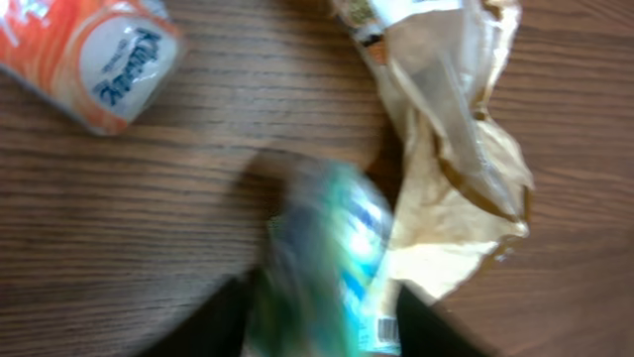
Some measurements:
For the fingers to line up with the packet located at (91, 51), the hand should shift 0.076 m left.
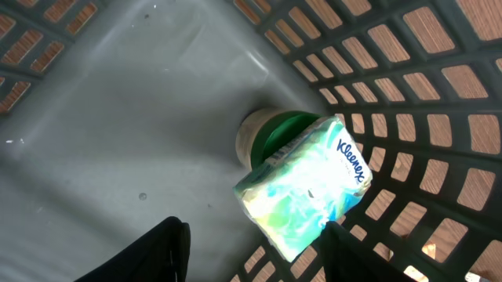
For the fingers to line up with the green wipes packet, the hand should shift 0.033 m right.
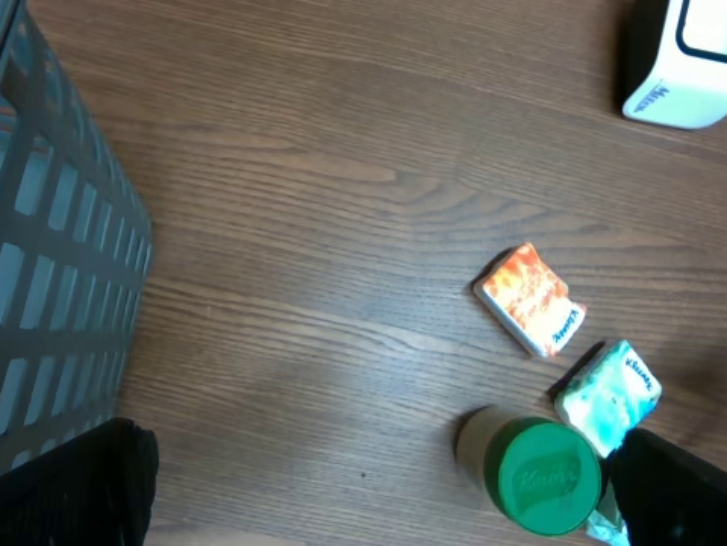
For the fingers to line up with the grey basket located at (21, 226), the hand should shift 0.113 m left.
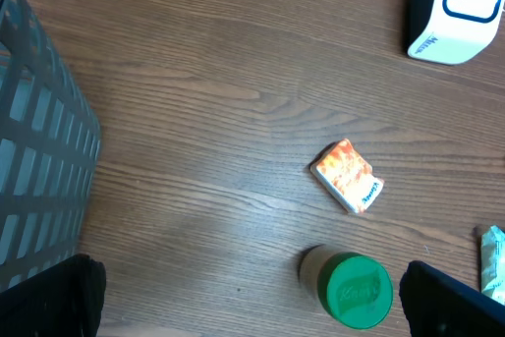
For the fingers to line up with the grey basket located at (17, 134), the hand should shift 0.115 m left.
